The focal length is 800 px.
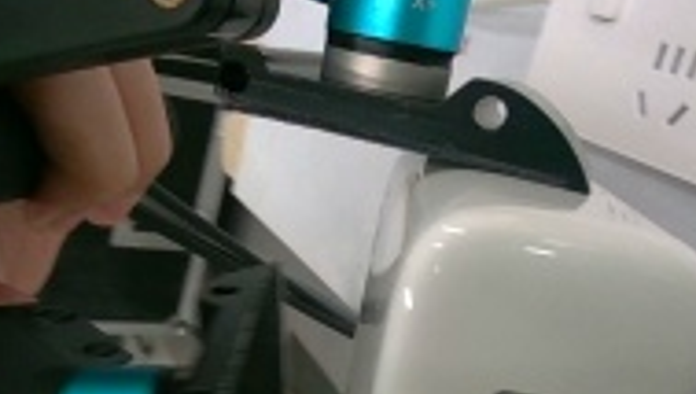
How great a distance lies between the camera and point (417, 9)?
0.070m

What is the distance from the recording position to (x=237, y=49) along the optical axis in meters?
0.077

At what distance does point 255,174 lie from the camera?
0.548 meters

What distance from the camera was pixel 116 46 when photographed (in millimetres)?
78

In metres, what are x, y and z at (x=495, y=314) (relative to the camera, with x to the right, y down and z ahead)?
(0.010, 0.008, 0.052)

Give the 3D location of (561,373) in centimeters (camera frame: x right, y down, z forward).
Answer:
(1.4, 1.2, 5.2)

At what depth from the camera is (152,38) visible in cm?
7.6

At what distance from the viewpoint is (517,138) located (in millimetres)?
72

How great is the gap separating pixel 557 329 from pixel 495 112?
0.086 ft

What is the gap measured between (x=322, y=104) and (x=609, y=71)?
200 millimetres

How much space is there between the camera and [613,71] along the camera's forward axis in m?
0.252

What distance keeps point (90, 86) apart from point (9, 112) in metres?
0.013

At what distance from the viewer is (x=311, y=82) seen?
75mm

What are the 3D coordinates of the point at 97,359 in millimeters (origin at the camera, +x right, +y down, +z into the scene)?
(-32, 21, 103)

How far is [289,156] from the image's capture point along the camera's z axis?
1.659ft
